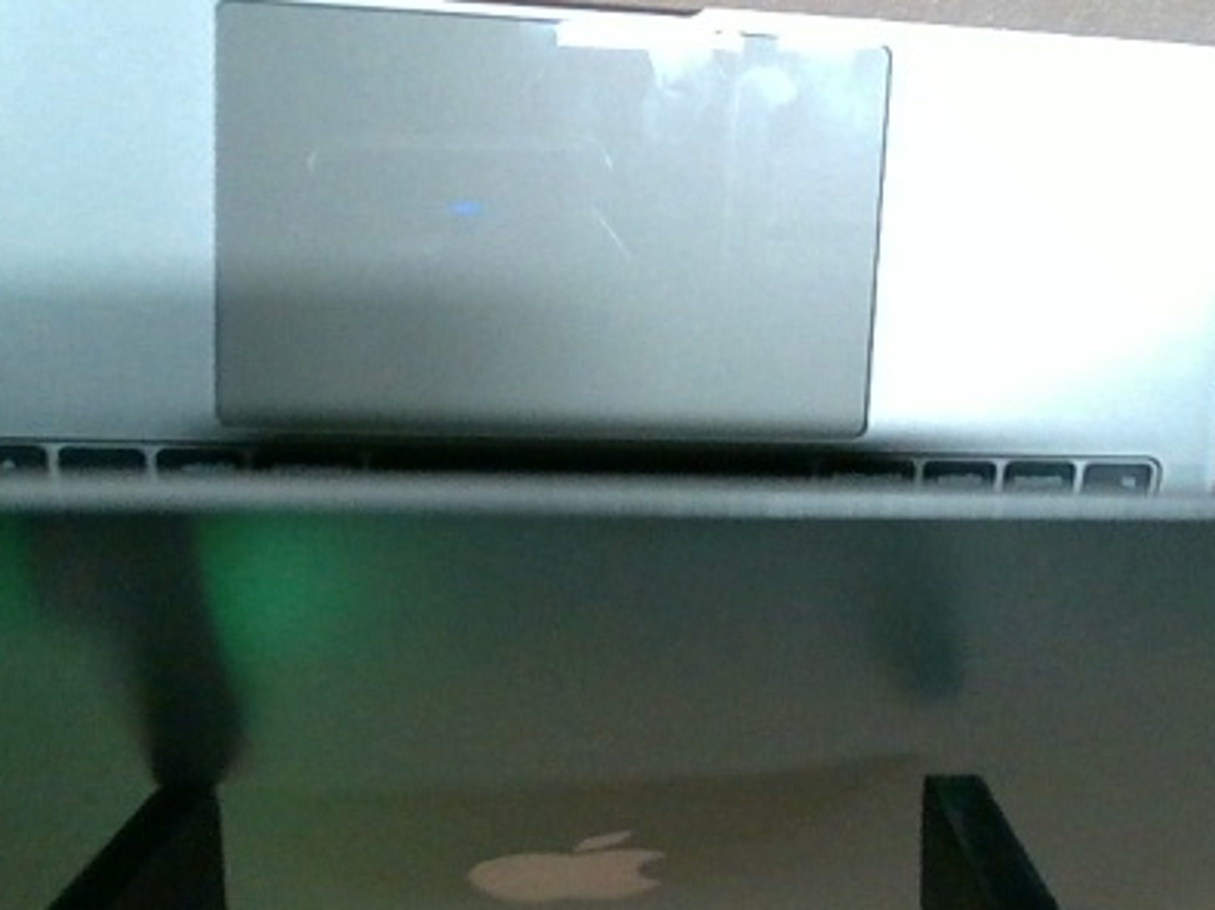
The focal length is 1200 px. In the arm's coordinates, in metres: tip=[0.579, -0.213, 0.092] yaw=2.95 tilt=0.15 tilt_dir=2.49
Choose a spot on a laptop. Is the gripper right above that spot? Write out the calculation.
Laptop: at (84, 219)
Going straight down, the gripper lands at: (577, 804)
Offset right in the image ≈ -0.087 m
Offset up in the image ≈ 0.080 m
Image right, in the arm's axes = (cos(yaw), sin(yaw)) = (cos(2.95), sin(2.95)) = (-0.982, 0.190)
Image up, in the arm's axes = (-sin(yaw), cos(yaw)) = (-0.190, -0.982)
Move = offset right × image right + offset up × image up = -0.087 × (-0.982, 0.190) + 0.080 × (-0.190, -0.982) = (0.070, -0.095) m
New position = tip + move = (0.579, -0.213) + (0.070, -0.095) = (0.649, -0.308) m
Distance to move = √(0.070² + (-0.095)²) = 0.118 m
Lined up (within 0.02 m)? 0.118 ≥ 0.02, so no
